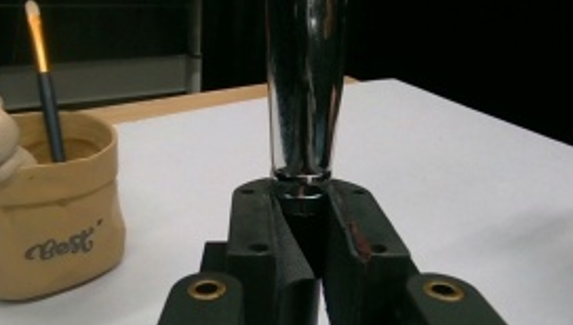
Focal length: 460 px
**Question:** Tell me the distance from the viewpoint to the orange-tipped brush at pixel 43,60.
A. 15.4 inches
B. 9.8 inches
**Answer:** B

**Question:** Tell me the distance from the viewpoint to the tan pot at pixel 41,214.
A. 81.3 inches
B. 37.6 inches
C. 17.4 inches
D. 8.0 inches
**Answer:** D

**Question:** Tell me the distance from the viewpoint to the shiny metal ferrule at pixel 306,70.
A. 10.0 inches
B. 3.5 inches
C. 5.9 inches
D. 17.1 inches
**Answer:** B

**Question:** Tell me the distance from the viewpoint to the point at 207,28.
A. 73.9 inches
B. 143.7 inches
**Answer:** A

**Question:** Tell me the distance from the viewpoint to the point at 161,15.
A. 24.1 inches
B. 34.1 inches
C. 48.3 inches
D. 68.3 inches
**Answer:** D

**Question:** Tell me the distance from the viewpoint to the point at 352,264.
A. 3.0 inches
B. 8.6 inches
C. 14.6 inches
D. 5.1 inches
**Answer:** A

